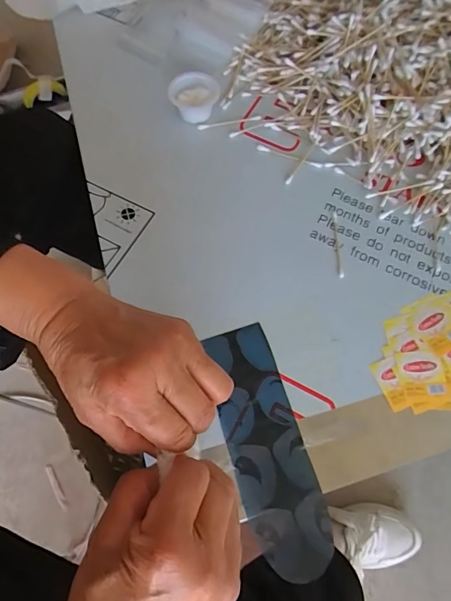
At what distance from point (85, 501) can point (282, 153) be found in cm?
66.2

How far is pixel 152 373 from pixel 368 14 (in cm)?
44.3

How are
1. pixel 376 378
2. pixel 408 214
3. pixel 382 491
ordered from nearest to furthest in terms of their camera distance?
pixel 376 378 < pixel 408 214 < pixel 382 491

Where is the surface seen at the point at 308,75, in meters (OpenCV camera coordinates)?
(0.093, -0.252, 0.454)

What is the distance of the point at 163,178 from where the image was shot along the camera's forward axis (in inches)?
18.01

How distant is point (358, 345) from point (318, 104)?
27.3 centimetres

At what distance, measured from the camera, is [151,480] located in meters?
0.24

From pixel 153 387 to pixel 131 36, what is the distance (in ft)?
1.55

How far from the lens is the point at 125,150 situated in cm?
47.6

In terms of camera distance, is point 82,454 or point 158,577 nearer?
point 158,577

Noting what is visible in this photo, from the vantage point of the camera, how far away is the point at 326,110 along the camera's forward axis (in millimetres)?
437

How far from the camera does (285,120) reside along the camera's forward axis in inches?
17.69

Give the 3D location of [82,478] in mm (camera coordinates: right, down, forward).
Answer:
(-258, 321, 732)

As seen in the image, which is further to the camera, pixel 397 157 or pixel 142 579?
pixel 397 157

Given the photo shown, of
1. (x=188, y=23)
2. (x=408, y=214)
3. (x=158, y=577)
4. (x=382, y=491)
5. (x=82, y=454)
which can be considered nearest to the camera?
(x=158, y=577)

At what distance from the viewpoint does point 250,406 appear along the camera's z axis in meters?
0.34

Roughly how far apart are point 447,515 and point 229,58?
0.83 m

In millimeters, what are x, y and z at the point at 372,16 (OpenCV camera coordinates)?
(153, -297, 422)

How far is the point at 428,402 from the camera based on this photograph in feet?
1.12

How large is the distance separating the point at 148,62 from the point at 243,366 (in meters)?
0.38

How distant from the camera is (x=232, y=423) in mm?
333

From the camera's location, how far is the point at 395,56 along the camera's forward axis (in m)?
0.42

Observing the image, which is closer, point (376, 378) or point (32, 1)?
point (376, 378)
